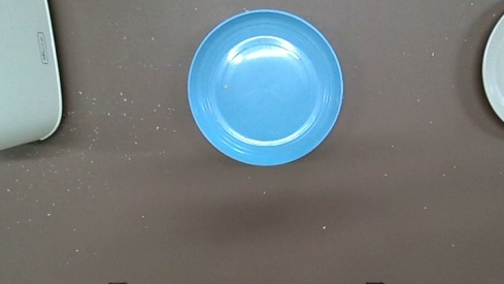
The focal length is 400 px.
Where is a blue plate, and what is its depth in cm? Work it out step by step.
Pixel: (264, 81)
Endpoints: (188, 87), (342, 87)
Apparent span = 342 − 188 = 154 px
Physical span ≈ 19.9 cm
Distance = focal length × physical span / apparent span = 400 × 19.9 / 154 = 51.7 cm
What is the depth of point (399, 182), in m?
0.566
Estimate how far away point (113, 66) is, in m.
0.526
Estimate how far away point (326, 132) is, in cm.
52.4
